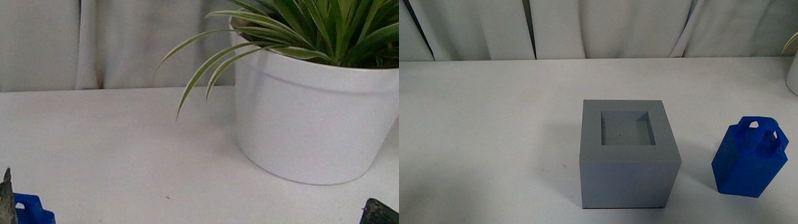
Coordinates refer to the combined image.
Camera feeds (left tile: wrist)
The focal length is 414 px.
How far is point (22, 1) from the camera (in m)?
0.472
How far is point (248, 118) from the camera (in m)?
0.405
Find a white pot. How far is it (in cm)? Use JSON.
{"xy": [322, 115], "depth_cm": 34.5}
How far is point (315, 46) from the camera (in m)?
0.379
